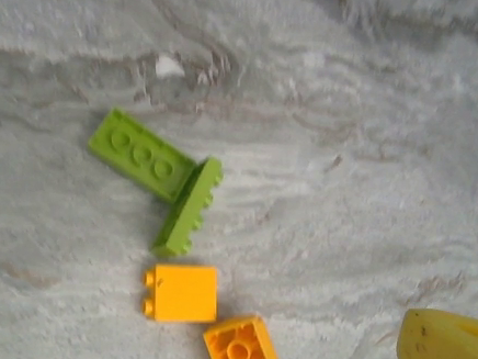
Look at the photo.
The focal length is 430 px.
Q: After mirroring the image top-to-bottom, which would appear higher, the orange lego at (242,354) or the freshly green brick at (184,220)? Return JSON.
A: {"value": "the orange lego"}
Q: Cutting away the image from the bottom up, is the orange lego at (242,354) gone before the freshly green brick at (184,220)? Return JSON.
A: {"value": "yes"}
